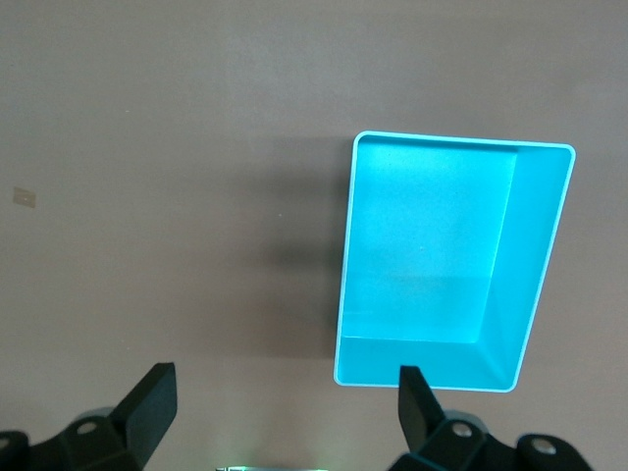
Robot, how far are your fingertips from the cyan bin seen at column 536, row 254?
roughly 16.0 inches

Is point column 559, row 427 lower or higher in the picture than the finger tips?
lower

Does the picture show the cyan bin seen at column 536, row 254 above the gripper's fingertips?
yes

